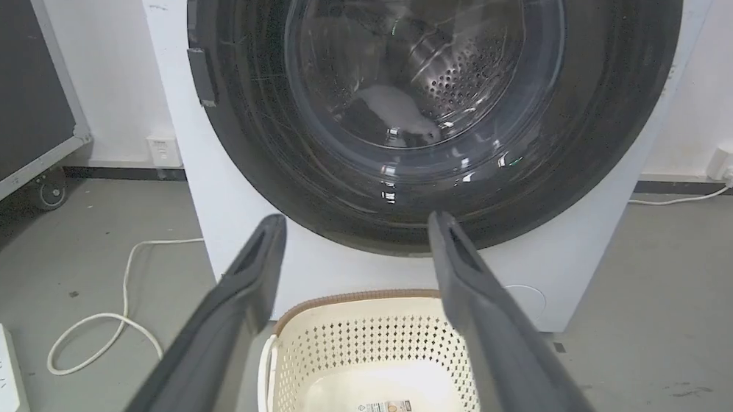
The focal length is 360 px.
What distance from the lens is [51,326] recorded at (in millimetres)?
682

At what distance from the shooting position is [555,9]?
36.1cm

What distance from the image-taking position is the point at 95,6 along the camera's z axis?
0.893 m

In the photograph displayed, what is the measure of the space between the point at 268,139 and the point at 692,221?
1.162 metres

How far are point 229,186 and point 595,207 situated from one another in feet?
1.668

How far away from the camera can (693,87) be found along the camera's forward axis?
0.913 m

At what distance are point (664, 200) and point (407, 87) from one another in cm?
102.3

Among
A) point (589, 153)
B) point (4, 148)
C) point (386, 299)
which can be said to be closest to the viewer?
point (589, 153)

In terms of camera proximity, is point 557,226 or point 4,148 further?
point 4,148

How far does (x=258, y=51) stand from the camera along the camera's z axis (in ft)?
1.283

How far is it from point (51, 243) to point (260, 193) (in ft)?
2.673

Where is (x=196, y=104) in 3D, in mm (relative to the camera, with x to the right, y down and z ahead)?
(-208, -124, 434)

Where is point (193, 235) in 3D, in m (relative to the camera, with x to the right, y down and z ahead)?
(-0.444, 0.076, 0.915)

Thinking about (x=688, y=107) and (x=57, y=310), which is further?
(x=688, y=107)

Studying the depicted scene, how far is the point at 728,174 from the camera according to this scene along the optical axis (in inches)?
39.95

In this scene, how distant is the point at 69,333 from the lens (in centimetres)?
66.9

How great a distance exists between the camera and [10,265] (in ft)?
2.726

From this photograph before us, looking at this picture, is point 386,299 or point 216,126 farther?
point 386,299

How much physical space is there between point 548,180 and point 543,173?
0.012m

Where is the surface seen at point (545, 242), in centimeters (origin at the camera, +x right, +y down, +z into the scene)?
(26.3, 5.4, 53.0)

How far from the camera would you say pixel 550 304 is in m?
0.606

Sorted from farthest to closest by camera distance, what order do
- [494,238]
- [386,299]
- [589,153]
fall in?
[386,299], [494,238], [589,153]

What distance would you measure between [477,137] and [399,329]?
0.325m
